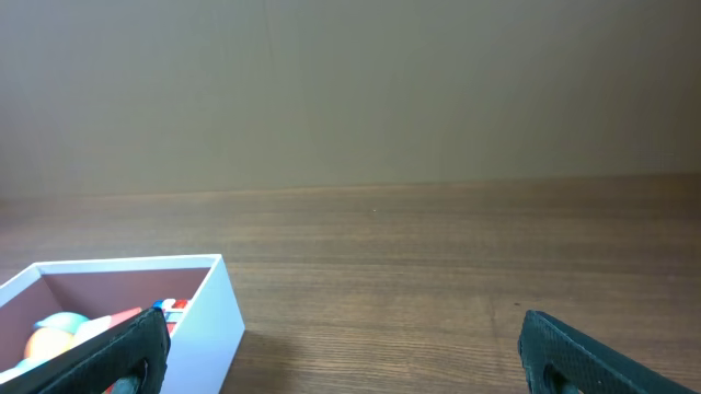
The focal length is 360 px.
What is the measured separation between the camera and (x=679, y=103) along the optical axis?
0.495 meters

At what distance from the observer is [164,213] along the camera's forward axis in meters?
0.619

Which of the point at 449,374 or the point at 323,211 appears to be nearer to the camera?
the point at 449,374

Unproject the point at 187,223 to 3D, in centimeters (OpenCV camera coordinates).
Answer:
(-25.9, 4.6, 57.4)

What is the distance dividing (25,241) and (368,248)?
22.36 inches

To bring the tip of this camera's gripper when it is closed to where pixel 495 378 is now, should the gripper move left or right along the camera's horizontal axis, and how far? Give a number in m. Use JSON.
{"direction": "right", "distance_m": 0.118}

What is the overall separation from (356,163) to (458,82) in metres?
0.206

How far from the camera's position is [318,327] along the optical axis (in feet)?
1.136

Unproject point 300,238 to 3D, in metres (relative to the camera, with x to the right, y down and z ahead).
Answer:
(-0.066, 0.060, 0.501)

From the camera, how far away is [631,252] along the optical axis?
15.73 inches

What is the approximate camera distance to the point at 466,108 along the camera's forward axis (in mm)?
543

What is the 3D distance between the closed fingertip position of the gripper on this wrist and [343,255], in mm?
359

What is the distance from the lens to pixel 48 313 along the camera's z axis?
0.336 metres

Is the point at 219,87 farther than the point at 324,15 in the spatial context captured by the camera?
Yes

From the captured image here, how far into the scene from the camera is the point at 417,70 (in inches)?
20.83

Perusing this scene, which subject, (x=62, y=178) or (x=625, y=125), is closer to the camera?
(x=625, y=125)

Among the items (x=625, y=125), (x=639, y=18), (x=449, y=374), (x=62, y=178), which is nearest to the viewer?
(x=449, y=374)

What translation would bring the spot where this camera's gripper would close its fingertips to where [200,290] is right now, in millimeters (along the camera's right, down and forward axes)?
(-112, 38, 176)

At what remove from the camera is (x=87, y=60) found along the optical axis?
0.607 m

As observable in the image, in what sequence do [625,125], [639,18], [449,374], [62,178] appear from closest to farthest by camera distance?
[449,374] < [639,18] < [625,125] < [62,178]

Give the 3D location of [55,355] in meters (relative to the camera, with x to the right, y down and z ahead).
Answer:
(-0.246, 0.135, 0.297)

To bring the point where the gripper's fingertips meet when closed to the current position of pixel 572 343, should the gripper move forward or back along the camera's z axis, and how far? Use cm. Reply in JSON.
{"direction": "back", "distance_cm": 2.0}

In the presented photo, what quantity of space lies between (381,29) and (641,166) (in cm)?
45.0

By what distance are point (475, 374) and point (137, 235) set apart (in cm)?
52.0

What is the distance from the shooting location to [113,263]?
321 millimetres

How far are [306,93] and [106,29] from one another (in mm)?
345

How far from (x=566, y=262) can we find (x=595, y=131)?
0.816 ft
